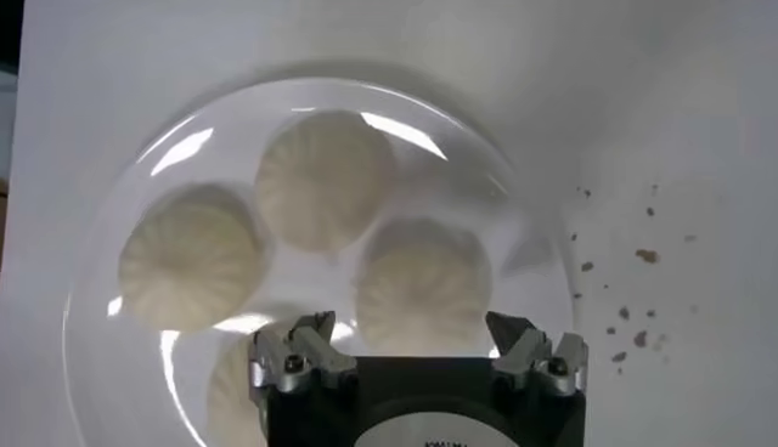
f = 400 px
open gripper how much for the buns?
~0.075 m
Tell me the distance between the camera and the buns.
~0.230 m
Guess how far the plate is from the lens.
~0.249 m
